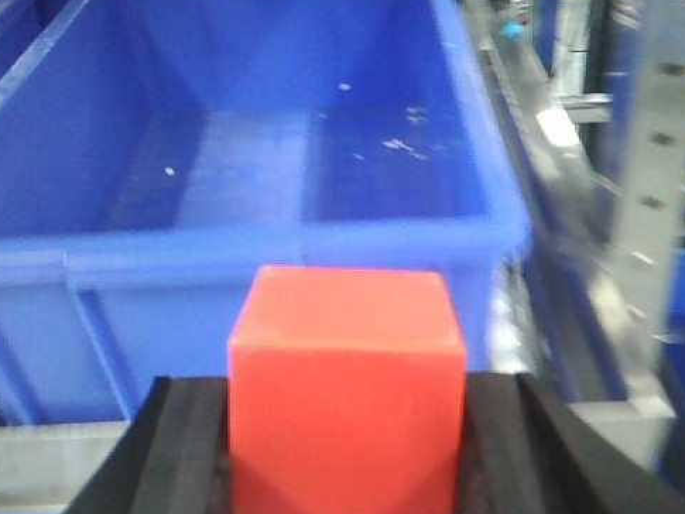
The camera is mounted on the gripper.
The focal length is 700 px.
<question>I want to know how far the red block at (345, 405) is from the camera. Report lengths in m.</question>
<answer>The camera is separated from the red block at (345, 405) by 0.101 m.</answer>
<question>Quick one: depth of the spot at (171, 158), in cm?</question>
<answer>Along the camera's viewing axis, the spot at (171, 158) is 72.7 cm out.</answer>
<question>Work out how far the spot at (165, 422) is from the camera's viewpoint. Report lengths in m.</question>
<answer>The spot at (165, 422) appears at a camera distance of 0.100 m.</answer>
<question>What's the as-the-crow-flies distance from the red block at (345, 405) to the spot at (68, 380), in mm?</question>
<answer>A string stretched from the red block at (345, 405) to the spot at (68, 380) would measure 383 mm.</answer>
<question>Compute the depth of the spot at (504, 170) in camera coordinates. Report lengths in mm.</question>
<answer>In camera coordinates, the spot at (504, 170) has a depth of 389 mm.</answer>
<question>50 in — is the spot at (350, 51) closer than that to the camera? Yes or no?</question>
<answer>Yes</answer>
